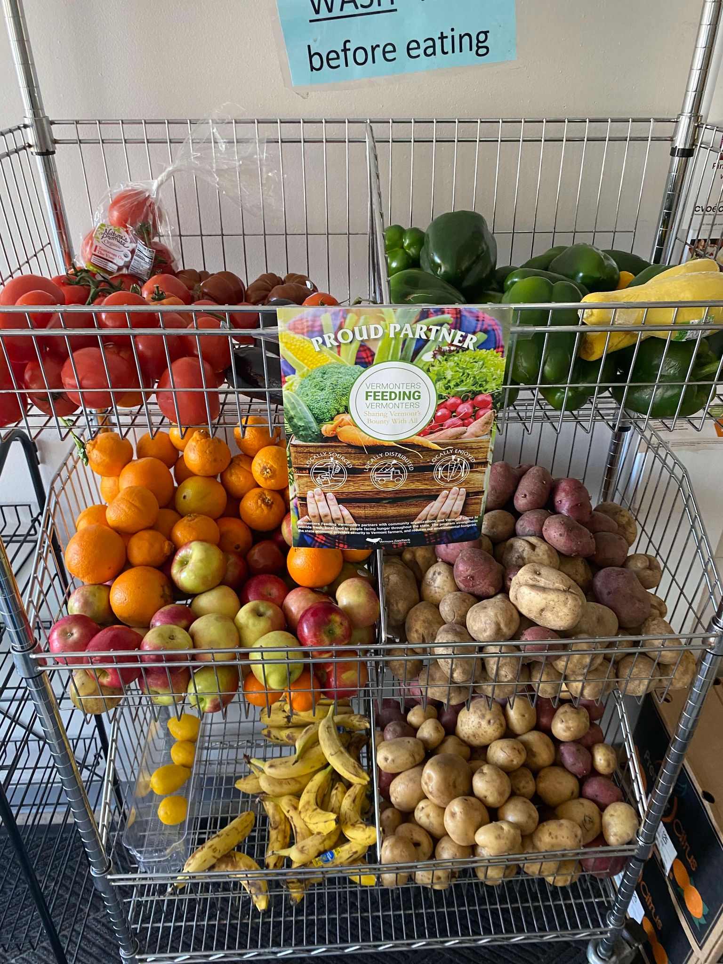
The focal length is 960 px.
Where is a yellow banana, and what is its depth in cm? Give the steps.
Position in the image: (339, 752)
Edges: (321, 721), (357, 783)
Span in pixels = √((357 - 321)² + (783 - 721)²) = 72 px
Physical span ≈ 12.1 cm
Depth = focal length × physical span / span in pixels = 960 × 12.1 / 72 = 161.3 cm
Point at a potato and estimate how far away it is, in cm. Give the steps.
Position in the image: (547, 597)
Edges: (514, 579), (579, 614)
Span in pixels = √((579 - 514)² + (614 - 579)²) = 74 px
Physical span ≈ 10.5 cm
Depth = focal length × physical span / span in pixels = 960 × 10.5 / 74 = 136.2 cm
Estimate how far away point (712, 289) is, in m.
1.196
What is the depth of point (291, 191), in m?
1.802
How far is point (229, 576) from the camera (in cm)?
152.6
